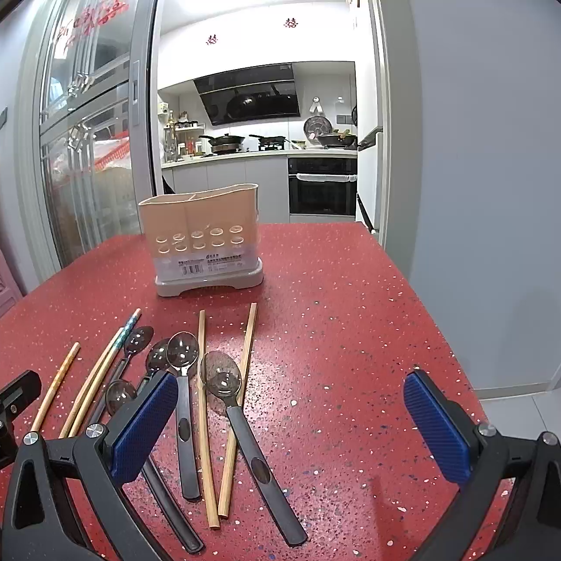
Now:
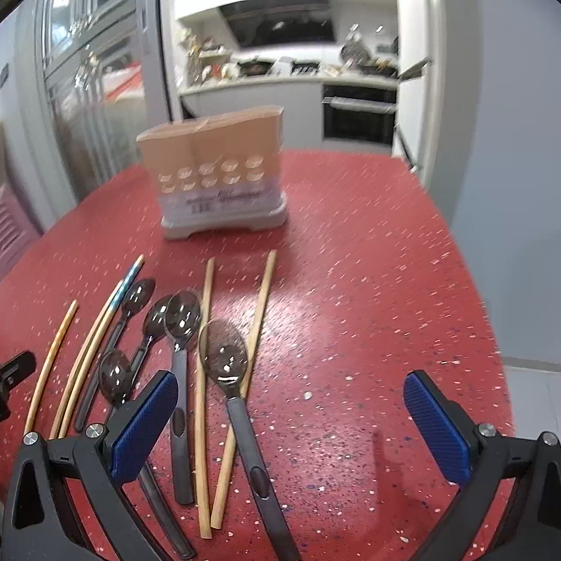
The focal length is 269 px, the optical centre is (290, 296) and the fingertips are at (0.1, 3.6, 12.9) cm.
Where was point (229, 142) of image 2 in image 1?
[215, 211]
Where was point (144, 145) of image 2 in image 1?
[143, 210]
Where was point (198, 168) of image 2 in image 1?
[190, 233]
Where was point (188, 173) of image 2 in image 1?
[182, 237]
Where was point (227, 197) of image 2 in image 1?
[213, 259]
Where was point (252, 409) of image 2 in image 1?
[248, 416]
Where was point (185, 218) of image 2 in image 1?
[177, 278]
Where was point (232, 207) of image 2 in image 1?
[217, 268]
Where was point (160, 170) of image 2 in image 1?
[157, 233]
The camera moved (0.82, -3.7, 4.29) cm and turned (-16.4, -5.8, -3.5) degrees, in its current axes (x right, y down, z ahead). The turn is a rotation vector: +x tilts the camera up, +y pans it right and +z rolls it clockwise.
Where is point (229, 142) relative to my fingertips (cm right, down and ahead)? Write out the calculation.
In image 1: (215, 211)
Lens distortion: too large to triangulate
Depth ~ 21.4 cm
Right of the camera ~ -5.6 cm
Down from the camera ~ -14.3 cm
Offset = (right, down, depth) - fingertips = (-5.6, -14.3, 21.4) - (0.1, 3.6, 12.9) = (-5.7, -17.9, 8.5) cm
Would the fingertips close on that exact spot? no
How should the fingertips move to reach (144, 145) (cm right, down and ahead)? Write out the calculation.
In image 1: (143, 210)
Lens distortion: too large to triangulate
Depth ~ 20.2 cm
Right of the camera ~ -14.2 cm
Down from the camera ~ -14.8 cm
Offset = (right, down, depth) - fingertips = (-14.2, -14.8, 20.2) - (0.1, 3.6, 12.9) = (-14.3, -18.4, 7.3) cm
Would the fingertips close on that exact spot? no
